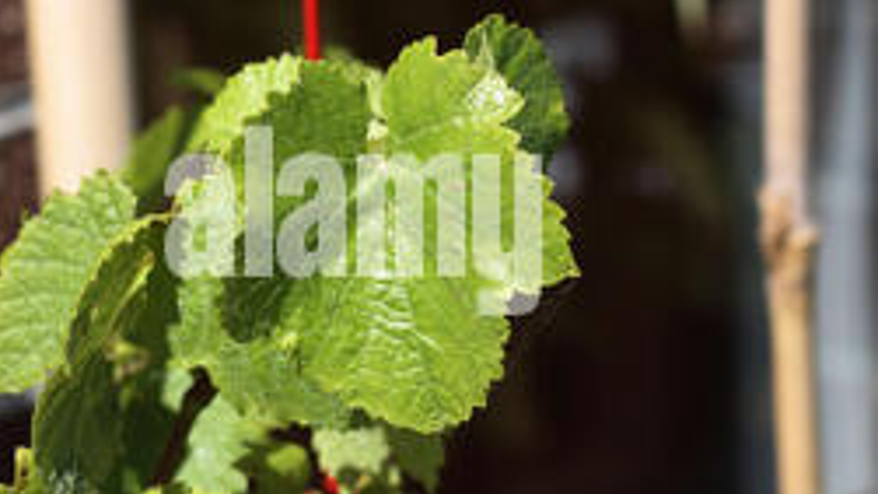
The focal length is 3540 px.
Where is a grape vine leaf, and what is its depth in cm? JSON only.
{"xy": [390, 303], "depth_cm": 78.8}
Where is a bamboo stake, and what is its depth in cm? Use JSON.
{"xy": [802, 453], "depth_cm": 116.5}
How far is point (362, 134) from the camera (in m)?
0.804
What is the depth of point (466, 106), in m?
0.792
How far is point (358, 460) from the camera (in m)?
0.910
